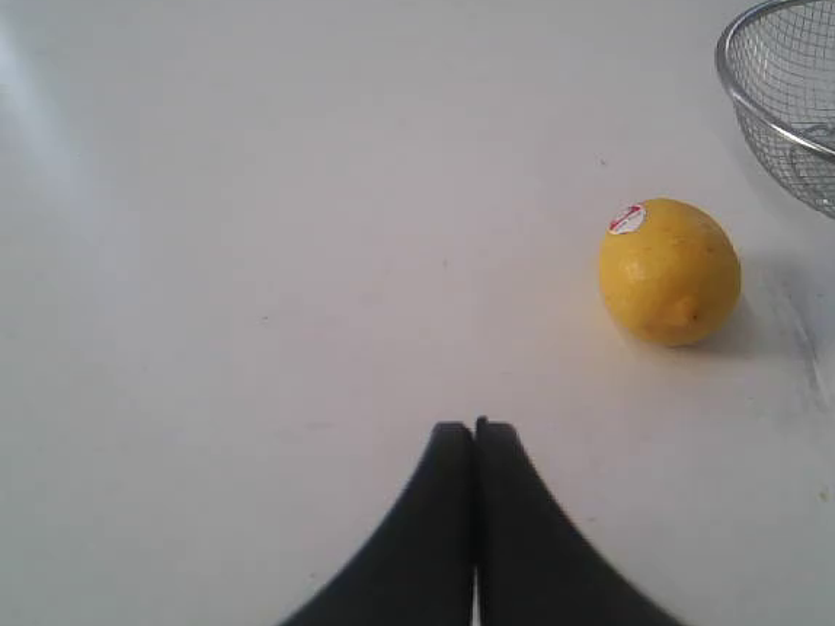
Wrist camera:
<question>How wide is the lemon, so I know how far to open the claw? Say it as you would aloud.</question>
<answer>Fifty-two millimetres.</answer>
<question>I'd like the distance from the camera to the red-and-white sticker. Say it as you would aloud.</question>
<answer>Two hundred eighty-six millimetres.</answer>
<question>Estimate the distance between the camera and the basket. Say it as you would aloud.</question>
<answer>Four hundred twenty-three millimetres.</answer>
